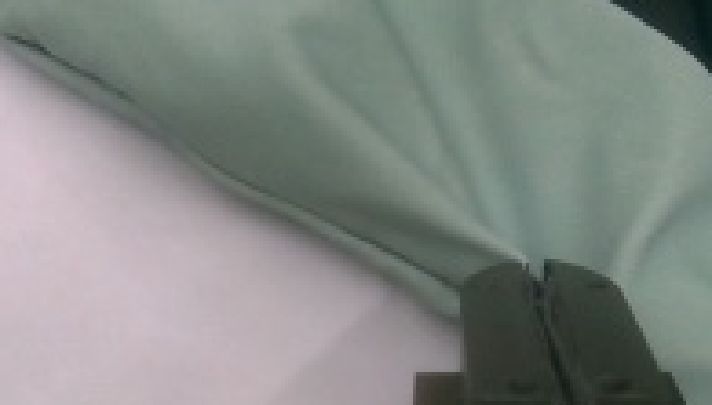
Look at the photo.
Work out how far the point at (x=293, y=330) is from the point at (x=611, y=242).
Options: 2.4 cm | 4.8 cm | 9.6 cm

4.8 cm

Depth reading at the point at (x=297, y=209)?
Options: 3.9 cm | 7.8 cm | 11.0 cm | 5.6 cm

11.0 cm

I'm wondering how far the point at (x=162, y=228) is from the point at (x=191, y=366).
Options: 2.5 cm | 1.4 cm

2.5 cm

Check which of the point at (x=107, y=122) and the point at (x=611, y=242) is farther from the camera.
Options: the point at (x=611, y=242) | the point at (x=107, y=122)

the point at (x=107, y=122)

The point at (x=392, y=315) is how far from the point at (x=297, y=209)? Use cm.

2.1 cm

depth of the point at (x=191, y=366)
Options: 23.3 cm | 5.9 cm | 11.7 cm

11.7 cm

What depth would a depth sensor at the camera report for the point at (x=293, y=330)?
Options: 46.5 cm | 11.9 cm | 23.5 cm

11.9 cm

